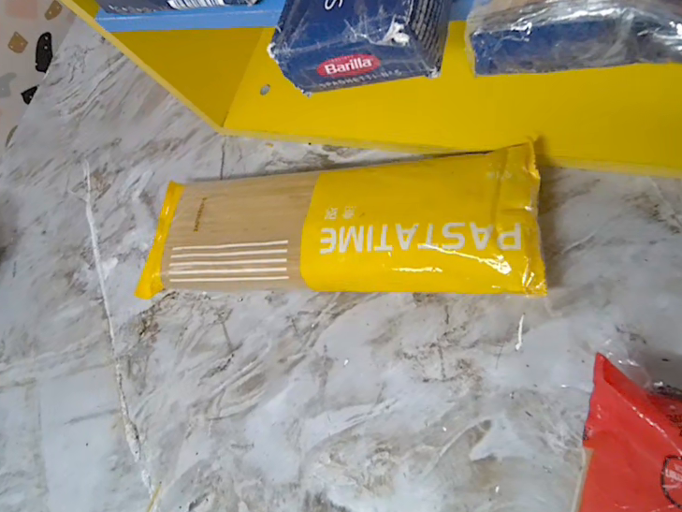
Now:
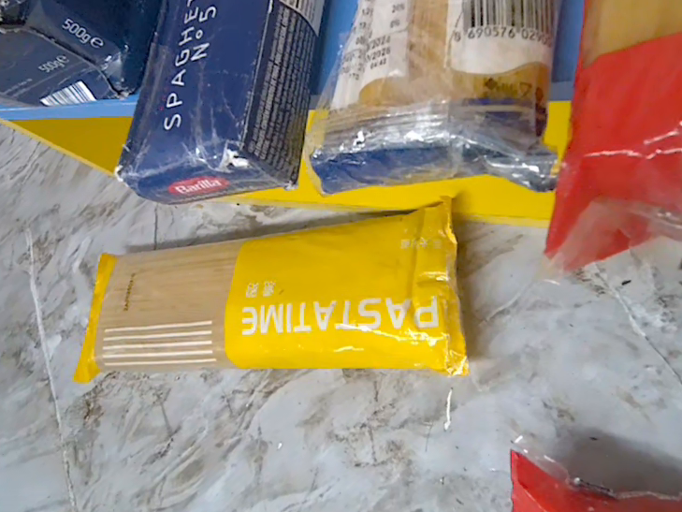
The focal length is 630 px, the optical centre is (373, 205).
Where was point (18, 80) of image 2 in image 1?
out of view
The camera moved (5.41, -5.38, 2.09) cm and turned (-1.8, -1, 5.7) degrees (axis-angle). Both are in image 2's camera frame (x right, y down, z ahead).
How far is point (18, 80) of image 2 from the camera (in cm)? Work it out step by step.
Match in image 1: out of view, so can't triangulate
Estimated depth ≈ 30.8 cm
